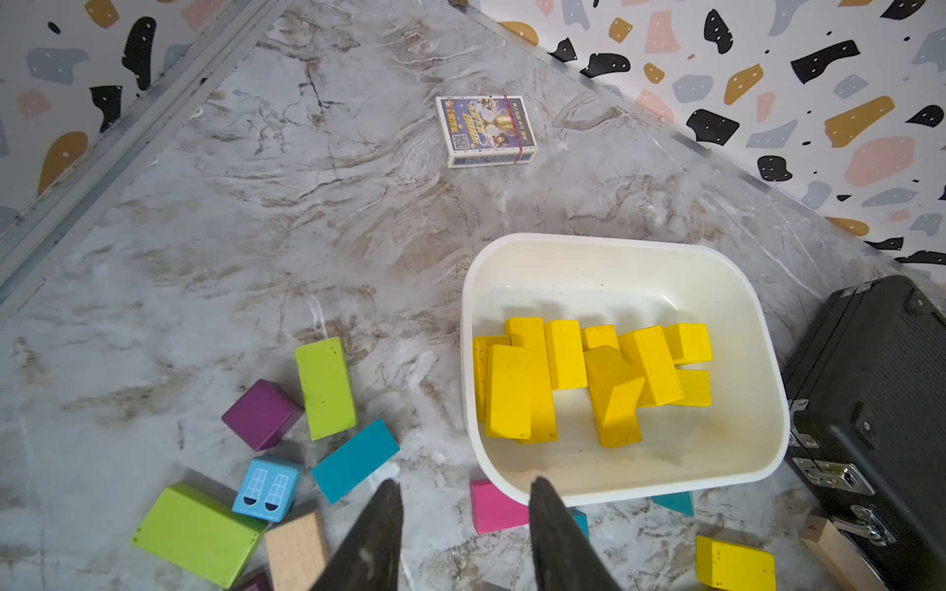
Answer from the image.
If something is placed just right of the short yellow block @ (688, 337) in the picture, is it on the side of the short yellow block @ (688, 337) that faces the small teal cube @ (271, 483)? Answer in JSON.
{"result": "no"}

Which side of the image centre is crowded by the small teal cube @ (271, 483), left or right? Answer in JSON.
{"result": "left"}

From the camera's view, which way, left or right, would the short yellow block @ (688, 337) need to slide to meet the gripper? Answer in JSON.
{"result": "left"}

